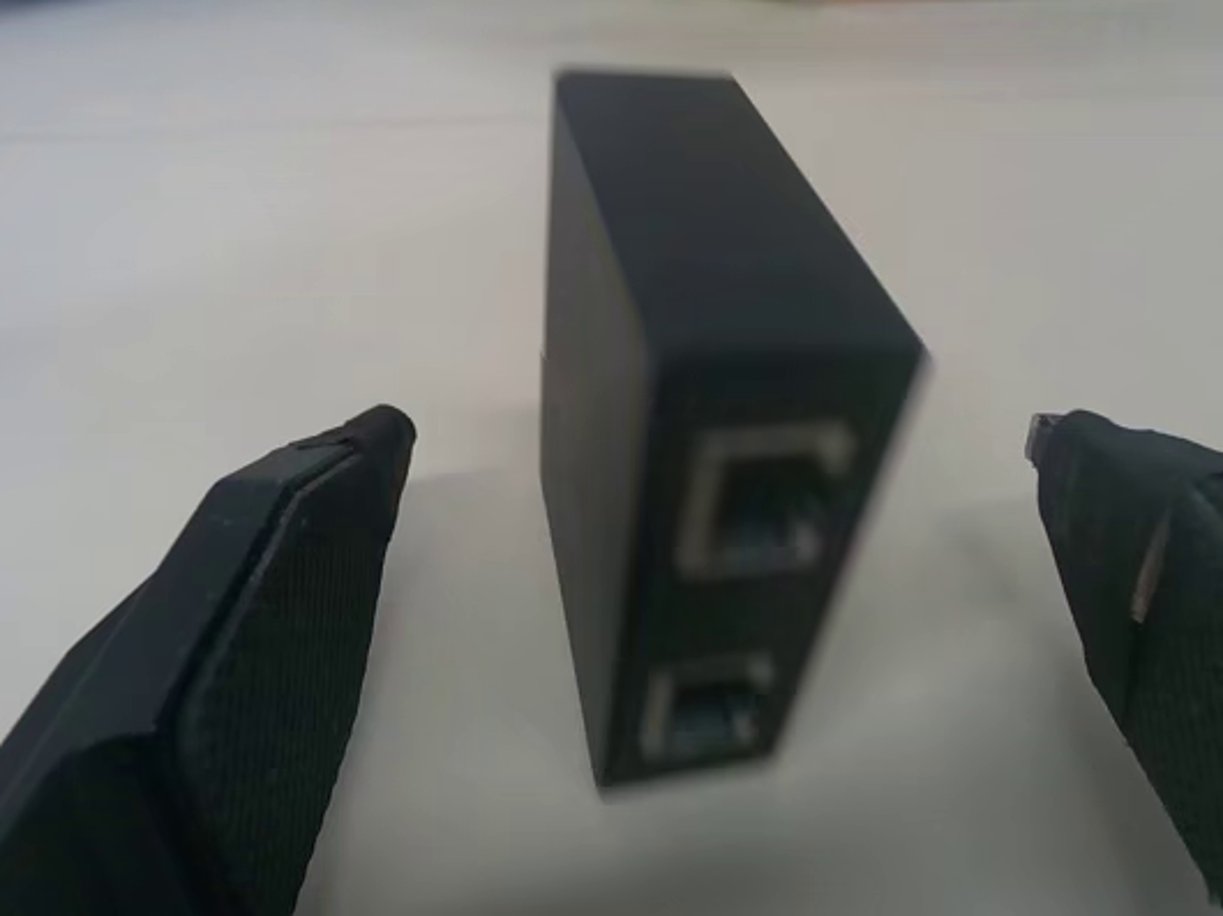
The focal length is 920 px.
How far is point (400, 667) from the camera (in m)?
0.097
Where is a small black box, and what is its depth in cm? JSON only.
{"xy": [732, 363], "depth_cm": 6.1}
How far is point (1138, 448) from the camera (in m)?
0.082
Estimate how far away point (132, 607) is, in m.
0.063
